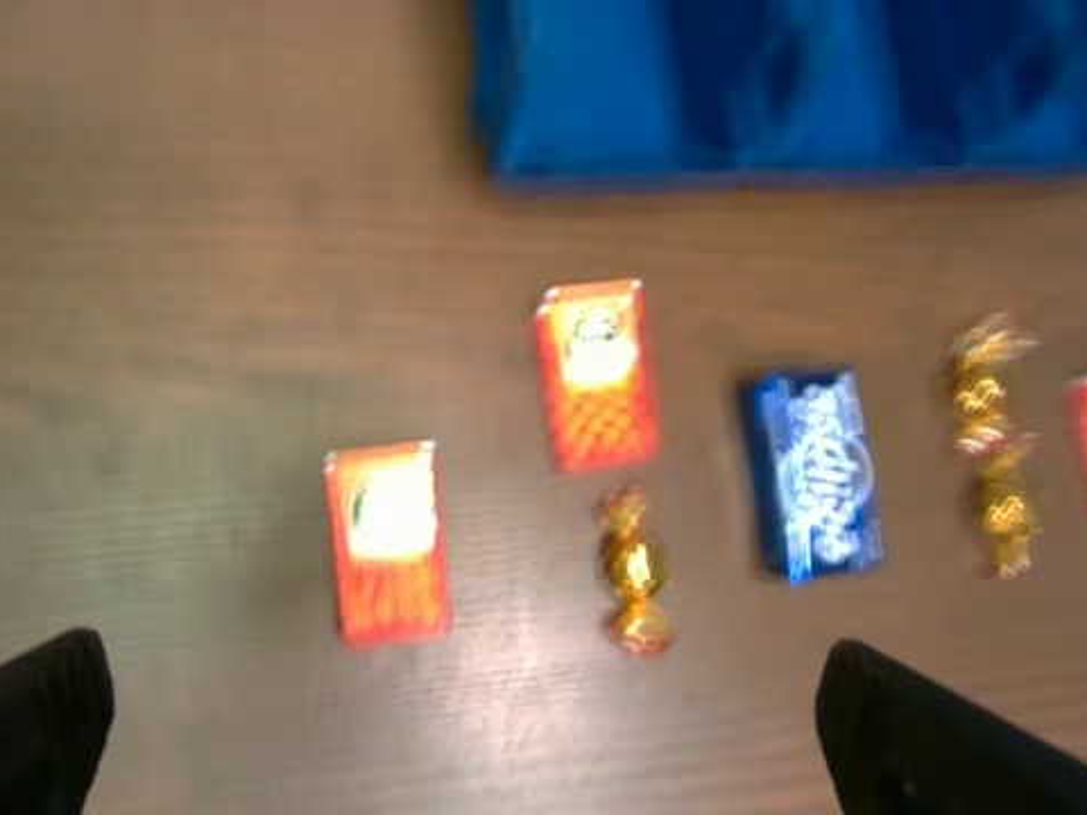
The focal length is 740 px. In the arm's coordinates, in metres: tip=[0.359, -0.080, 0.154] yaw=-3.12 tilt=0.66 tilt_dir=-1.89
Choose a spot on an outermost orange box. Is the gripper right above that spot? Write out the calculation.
Outermost orange box: at (390, 539)
Spot straight below the gripper: (360, 580)
Offset right in the image ≈ 0.009 m
Offset up in the image ≈ 0.014 m
Image right, in the arm's axes = (cos(yaw), sin(yaw)) = (cos(-3.12), sin(-3.12)) = (-1.000, -0.022)
Image up, in the arm's axes = (-sin(yaw), cos(yaw)) = (0.022, -1.000)
Move = offset right · image right + offset up · image up = 0.009 · (-1.000, -0.022) + 0.014 · (0.022, -1.000) = (-0.009, -0.014) m
Target = tip + move = (0.359, -0.080) + (-0.009, -0.014) = (0.350, -0.094) m
Length of the move = √((-0.009)² + (-0.014)²) = 0.017 m
Lined up (within 0.02 m)? 0.017 < 0.02, so yes
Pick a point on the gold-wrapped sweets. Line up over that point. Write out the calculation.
Gold-wrapped sweets: at (639, 573)
Spot straight below the gripper: (360, 580)
Offset right in the image ≈ 0.101 m
Offset up in the image ≈ 0.004 m
Image right, in the arm's axes = (cos(yaw), sin(yaw)) = (cos(-3.12), sin(-3.12)) = (-1.000, -0.022)
Image up, in the arm's axes = (-sin(yaw), cos(yaw)) = (0.022, -1.000)
Move = offset right · image right + offset up · image up = 0.101 · (-1.000, -0.022) + 0.004 · (0.022, -1.000) = (-0.101, -0.006) m
Target = tip + move = (0.359, -0.080) + (-0.101, -0.006) = (0.258, -0.086) m
Length of the move = √((-0.101)² + (-0.006)²) = 0.101 m
Lined up already (within 0.02 m)? 0.101 ≥ 0.02, so no
